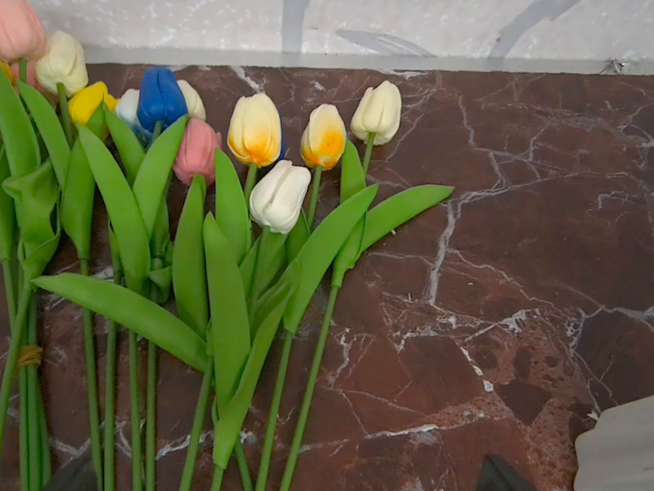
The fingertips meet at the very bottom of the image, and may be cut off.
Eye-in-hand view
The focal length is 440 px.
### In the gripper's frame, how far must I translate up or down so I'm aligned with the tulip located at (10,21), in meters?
0.07 m up

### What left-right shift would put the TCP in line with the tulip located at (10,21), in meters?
0.17 m to the left

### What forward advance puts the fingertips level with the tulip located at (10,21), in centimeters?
Around 25 cm

